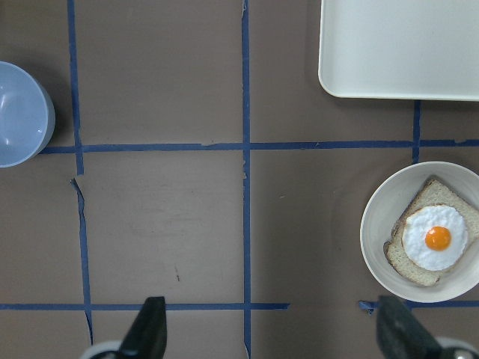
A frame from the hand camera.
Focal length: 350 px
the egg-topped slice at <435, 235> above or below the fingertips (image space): above
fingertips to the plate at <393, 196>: 39 centimeters
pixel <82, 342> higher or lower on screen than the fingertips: lower
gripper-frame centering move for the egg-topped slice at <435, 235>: 25 centimeters to the right; 5 centimeters down
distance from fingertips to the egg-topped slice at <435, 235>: 40 centimeters
